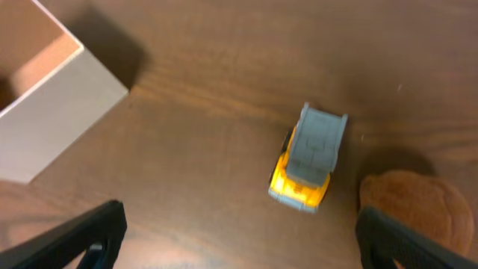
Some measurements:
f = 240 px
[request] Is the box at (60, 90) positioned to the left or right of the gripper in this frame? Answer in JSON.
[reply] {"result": "left"}
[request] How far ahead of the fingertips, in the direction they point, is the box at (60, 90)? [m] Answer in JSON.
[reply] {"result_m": 0.201}
